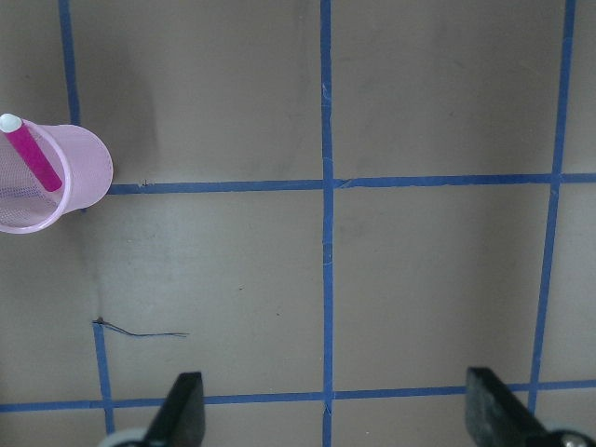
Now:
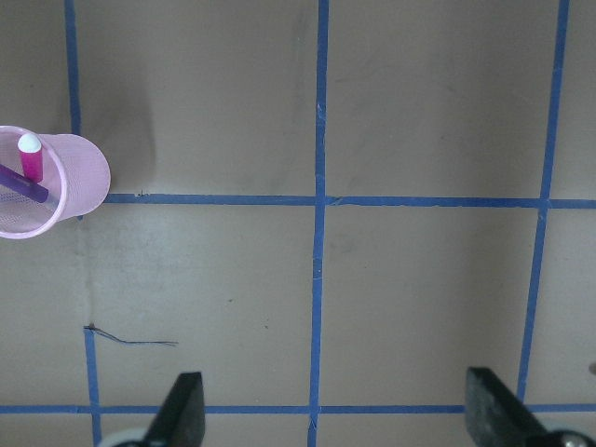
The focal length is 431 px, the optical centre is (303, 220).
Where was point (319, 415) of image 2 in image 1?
[334, 401]
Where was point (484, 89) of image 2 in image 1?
[493, 63]
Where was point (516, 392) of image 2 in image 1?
[529, 372]
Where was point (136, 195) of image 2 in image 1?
[140, 185]
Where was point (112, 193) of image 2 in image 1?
[115, 184]
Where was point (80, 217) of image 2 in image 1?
[84, 210]
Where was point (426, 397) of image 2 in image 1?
[441, 378]
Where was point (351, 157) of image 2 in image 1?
[359, 138]
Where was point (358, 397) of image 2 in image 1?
[372, 381]
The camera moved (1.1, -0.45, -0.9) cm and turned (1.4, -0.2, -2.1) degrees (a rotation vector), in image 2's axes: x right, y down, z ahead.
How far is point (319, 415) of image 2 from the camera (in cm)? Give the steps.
Match in image 1: (334, 401)
Lens distortion: small
Without the rotation = (334, 401) rotated by (-1.4, 0.2, 2.1) degrees = (329, 415)
Shift in x = 329 - 319 = 10 px
Pixels from centre = 329 - 303 = 26 px
Depth = (focal length * move right - pixels from centre * move ahead) / shift = (431 * 1.1 - 26 * (-0.9)) / 10 = (474.1 - (-23.4)) / 10 = 497.5 / 10 = 49.8 cm
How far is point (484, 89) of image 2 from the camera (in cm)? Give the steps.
Match in image 1: (493, 63)
Lens distortion: small
Without the rotation = (493, 63) rotated by (-1.4, 0.2, 2.1) degrees = (499, 82)
Shift in x = 499 - 484 = 15 px
Pixels from centre = 499 - 303 = 196 px
Depth = (focal length * move right - pixels from centre * move ahead) / shift = (431 * 1.1 - 196 * (-0.9)) / 15 = (474.1 - (-176.4)) / 15 = 650.5 / 15 = 43.4 cm
